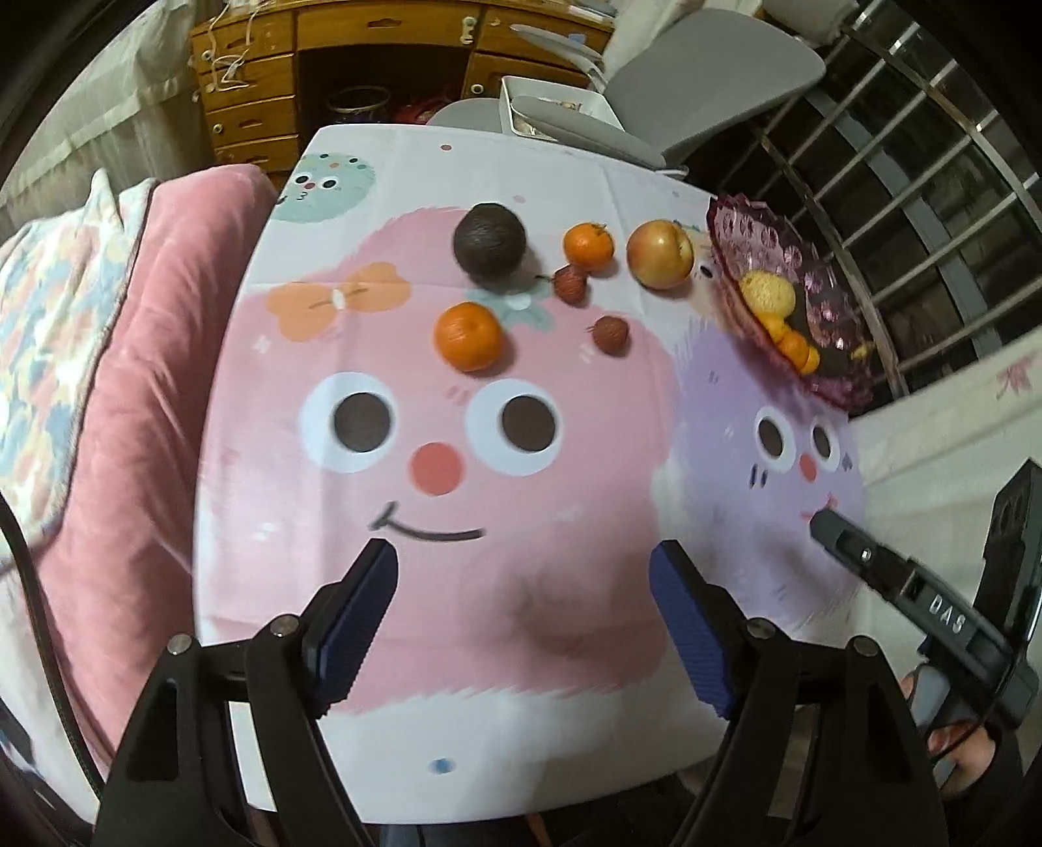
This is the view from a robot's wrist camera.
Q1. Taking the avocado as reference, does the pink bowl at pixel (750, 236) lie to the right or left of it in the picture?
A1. Right

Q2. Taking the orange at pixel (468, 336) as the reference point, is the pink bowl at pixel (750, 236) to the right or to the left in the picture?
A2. Right

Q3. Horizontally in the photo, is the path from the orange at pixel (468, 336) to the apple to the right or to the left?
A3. Right

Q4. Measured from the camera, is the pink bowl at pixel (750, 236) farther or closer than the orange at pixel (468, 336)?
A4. Farther

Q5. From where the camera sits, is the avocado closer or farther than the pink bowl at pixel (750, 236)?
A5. Closer

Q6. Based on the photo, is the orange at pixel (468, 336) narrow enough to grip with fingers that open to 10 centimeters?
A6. Yes

